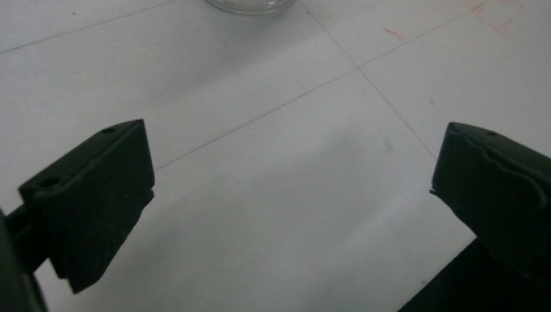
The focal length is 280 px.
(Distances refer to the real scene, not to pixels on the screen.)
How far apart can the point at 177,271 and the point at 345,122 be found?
0.346 ft

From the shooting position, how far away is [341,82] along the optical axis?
0.160m

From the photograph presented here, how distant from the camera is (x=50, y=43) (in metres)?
0.143

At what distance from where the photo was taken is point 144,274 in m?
0.108

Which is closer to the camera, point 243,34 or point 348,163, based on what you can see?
point 348,163

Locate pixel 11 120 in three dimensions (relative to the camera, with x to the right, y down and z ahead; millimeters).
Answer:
(-118, -16, 125)

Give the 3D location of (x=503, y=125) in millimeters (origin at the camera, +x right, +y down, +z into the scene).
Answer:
(134, -18, 164)

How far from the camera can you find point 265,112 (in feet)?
0.476

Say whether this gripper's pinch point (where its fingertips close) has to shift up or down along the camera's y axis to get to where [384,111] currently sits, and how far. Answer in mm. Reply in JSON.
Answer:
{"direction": "up", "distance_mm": 20}

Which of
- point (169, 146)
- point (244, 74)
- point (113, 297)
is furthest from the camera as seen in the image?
point (244, 74)

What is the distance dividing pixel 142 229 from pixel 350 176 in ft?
0.314

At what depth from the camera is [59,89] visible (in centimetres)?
13.4

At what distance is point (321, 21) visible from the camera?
177 mm

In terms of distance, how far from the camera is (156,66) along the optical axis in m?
0.147

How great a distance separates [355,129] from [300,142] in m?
0.031

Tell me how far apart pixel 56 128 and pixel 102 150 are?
0.084m

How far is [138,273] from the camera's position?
0.108m

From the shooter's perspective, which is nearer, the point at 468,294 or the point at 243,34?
the point at 468,294

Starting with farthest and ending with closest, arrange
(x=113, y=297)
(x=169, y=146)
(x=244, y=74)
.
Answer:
(x=244, y=74) → (x=169, y=146) → (x=113, y=297)

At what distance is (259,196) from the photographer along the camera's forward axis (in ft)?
0.417

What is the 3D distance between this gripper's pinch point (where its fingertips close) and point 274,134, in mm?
34

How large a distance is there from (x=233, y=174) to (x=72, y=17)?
125mm

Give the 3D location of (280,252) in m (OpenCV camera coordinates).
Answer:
(0.002, 0.041, 0.119)

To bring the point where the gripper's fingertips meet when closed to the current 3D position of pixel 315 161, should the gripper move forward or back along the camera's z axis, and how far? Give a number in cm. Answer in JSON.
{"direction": "forward", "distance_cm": 3.0}

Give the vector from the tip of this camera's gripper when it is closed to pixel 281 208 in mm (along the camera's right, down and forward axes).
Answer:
(-2, 28, 19)

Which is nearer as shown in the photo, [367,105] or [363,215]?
[363,215]

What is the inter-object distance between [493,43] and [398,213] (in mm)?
150
